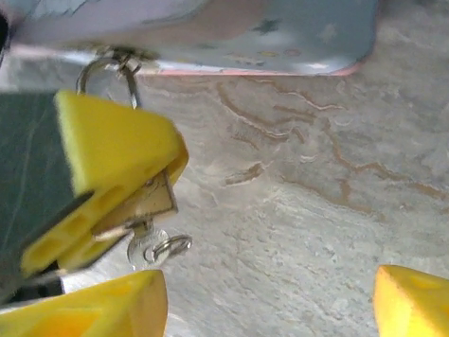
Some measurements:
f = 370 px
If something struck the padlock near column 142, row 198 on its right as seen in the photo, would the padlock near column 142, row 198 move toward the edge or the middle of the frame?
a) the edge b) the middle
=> a
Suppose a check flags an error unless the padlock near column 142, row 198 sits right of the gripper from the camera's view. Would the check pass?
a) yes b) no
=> b
